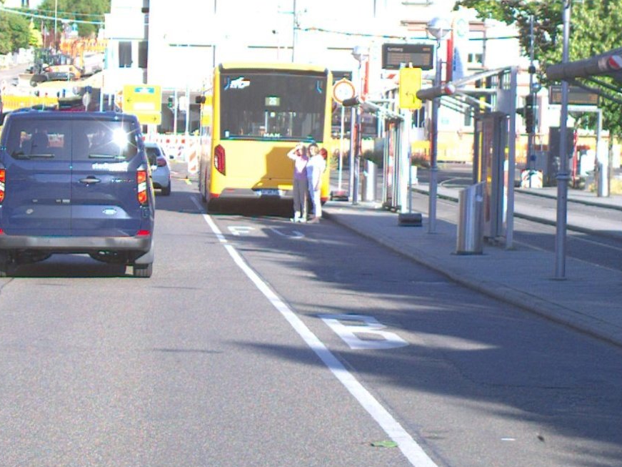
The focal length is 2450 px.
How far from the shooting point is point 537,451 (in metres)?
13.0

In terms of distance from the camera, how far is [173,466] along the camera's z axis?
11.9m

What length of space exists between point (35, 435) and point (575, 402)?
4.00m

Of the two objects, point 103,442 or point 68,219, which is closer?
point 103,442

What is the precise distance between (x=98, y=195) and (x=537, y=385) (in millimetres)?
12146

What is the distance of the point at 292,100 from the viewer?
169ft

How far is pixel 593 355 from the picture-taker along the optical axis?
64.0ft

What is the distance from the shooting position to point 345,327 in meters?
21.3

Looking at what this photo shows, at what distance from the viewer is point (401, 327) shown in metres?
21.6

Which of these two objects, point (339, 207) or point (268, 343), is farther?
point (339, 207)

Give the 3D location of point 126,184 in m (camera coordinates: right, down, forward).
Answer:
(-2.12, -0.56, 27.98)

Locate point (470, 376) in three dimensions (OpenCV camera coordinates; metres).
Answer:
(1.11, 0.99, 17.18)

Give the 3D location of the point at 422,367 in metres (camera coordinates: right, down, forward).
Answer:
(0.81, 0.97, 17.91)

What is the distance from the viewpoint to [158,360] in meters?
17.8

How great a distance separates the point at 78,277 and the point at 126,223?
1.23m

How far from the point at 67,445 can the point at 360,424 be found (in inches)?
78.0

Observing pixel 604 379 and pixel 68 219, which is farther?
pixel 68 219

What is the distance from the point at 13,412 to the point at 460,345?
6.27 metres

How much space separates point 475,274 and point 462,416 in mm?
16783

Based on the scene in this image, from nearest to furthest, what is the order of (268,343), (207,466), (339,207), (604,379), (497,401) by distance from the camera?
(207,466), (497,401), (604,379), (268,343), (339,207)

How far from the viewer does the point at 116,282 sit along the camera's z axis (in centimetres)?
2788

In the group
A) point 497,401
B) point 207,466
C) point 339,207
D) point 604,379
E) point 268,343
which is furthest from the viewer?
point 339,207

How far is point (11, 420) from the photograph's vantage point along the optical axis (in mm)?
13967
